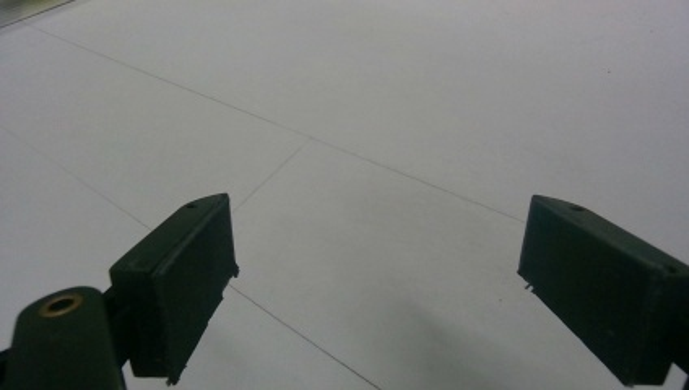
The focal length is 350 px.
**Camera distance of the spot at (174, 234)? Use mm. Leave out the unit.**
72

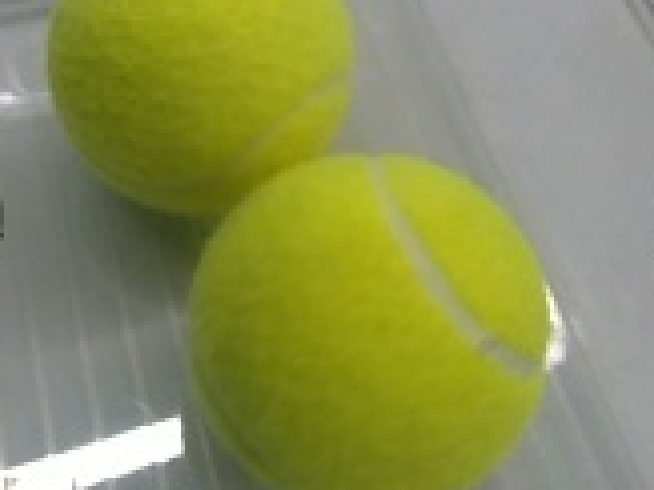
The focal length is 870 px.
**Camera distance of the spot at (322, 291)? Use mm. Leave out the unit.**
147

